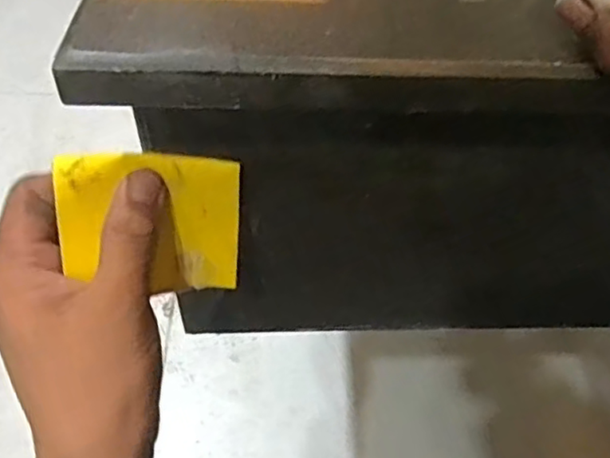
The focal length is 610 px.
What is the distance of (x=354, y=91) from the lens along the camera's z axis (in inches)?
8.74

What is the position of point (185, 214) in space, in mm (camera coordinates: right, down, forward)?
(-54, -7, 283)

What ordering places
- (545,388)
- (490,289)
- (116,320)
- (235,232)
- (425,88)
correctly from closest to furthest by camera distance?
(425,88), (116,320), (235,232), (490,289), (545,388)

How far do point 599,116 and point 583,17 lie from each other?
0.043 m

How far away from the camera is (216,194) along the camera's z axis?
27.7 centimetres

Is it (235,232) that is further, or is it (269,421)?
(269,421)

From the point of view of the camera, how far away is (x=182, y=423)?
0.974 meters

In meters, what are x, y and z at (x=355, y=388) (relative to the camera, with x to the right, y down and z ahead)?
(0.085, 0.267, 1.024)

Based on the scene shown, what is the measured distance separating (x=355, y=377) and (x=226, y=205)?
31.89 inches

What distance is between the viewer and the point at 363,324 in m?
0.379

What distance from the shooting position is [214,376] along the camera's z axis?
3.472ft

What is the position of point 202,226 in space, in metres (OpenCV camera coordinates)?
(-0.047, -0.001, 0.287)

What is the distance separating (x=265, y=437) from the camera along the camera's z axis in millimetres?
972

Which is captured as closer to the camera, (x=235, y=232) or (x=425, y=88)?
(x=425, y=88)

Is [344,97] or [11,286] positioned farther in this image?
[11,286]

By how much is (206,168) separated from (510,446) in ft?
3.007

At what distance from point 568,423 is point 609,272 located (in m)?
0.711

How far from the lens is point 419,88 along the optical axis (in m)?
0.222

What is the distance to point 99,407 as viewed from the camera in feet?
0.789

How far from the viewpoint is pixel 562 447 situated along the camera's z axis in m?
0.964

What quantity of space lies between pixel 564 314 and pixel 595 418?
68.0cm

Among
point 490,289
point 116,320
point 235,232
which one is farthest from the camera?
point 490,289

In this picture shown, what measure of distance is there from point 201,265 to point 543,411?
86.7 cm
